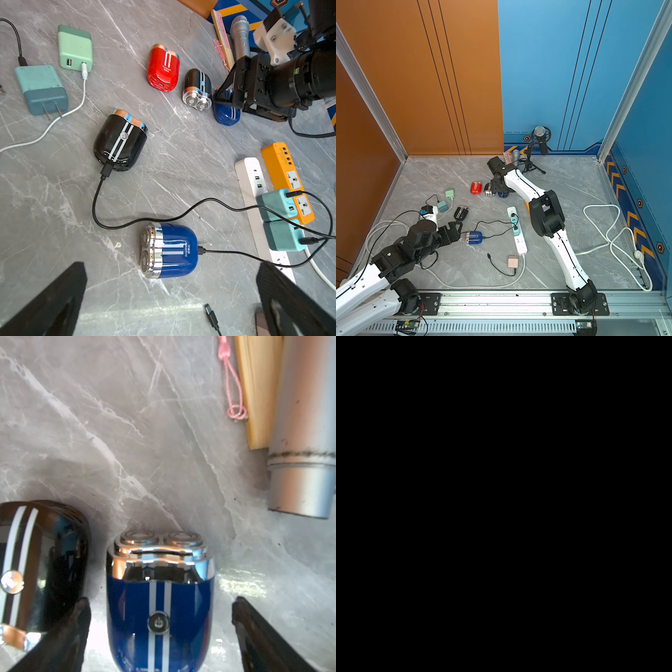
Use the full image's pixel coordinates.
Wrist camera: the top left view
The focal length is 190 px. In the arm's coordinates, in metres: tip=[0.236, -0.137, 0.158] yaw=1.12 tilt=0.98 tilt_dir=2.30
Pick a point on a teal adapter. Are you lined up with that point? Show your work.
Teal adapter: pixel (284, 235)
Going straight down, the gripper lands at: (110, 261)
Error right in the image ~ 0.233 m
Error up in the image ~ 0.027 m
Image right, in the arm's axes = (cos(yaw), sin(yaw)) = (cos(1.12), sin(1.12)) = (0.436, 0.900)
Image up, in the arm's axes = (-sin(yaw), cos(yaw)) = (-0.900, 0.436)
Move = error right * image right + error up * image up = 0.233 * (0.436, 0.900) + 0.027 * (-0.900, 0.436) = (0.077, 0.221) m
Target = tip + move = (0.236, -0.137) + (0.077, 0.221) = (0.313, 0.084) m
Length of the move = sqrt(0.077**2 + 0.221**2) = 0.234 m
Lined up (within 0.02 m)? 0.234 >= 0.02, so no
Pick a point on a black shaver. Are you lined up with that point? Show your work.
Black shaver: pixel (120, 142)
Going straight down, the gripper lands at: (110, 261)
Error right in the image ~ -0.010 m (as if seen from straight overhead; perspective puts the point's pixel right of the landing spot)
Error up in the image ~ 0.123 m
Image right, in the arm's axes = (cos(yaw), sin(yaw)) = (cos(1.12), sin(1.12)) = (0.436, 0.900)
Image up, in the arm's axes = (-sin(yaw), cos(yaw)) = (-0.900, 0.436)
Move = error right * image right + error up * image up = -0.010 * (0.436, 0.900) + 0.123 * (-0.900, 0.436) = (-0.115, 0.045) m
Target = tip + move = (0.236, -0.137) + (-0.115, 0.045) = (0.121, -0.092) m
Length of the move = sqrt((-0.115)**2 + 0.045**2) = 0.123 m
Lined up (within 0.02 m)? 0.123 >= 0.02, so no
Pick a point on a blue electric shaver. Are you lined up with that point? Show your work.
Blue electric shaver: pixel (169, 250)
Going straight down, the gripper lands at: (110, 261)
Error right in the image ~ 0.056 m
Error up in the image ~ 0.010 m
Image right, in the arm's axes = (cos(yaw), sin(yaw)) = (cos(1.12), sin(1.12)) = (0.436, 0.900)
Image up, in the arm's axes = (-sin(yaw), cos(yaw)) = (-0.900, 0.436)
Move = error right * image right + error up * image up = 0.056 * (0.436, 0.900) + 0.010 * (-0.900, 0.436) = (0.015, 0.055) m
Target = tip + move = (0.236, -0.137) + (0.015, 0.055) = (0.251, -0.082) m
Length of the move = sqrt(0.015**2 + 0.055**2) = 0.057 m
Lined up (within 0.02 m)? 0.057 >= 0.02, so no
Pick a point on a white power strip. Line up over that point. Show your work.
White power strip: pixel (248, 174)
Going straight down, the gripper lands at: (110, 261)
Error right in the image ~ 0.215 m
Error up in the image ~ 0.125 m
Image right, in the arm's axes = (cos(yaw), sin(yaw)) = (cos(1.12), sin(1.12)) = (0.436, 0.900)
Image up, in the arm's axes = (-sin(yaw), cos(yaw)) = (-0.900, 0.436)
Move = error right * image right + error up * image up = 0.215 * (0.436, 0.900) + 0.125 * (-0.900, 0.436) = (-0.019, 0.248) m
Target = tip + move = (0.236, -0.137) + (-0.019, 0.248) = (0.217, 0.111) m
Length of the move = sqrt((-0.019)**2 + 0.248**2) = 0.249 m
Lined up to begin with (within 0.02 m)? 0.249 >= 0.02, so no
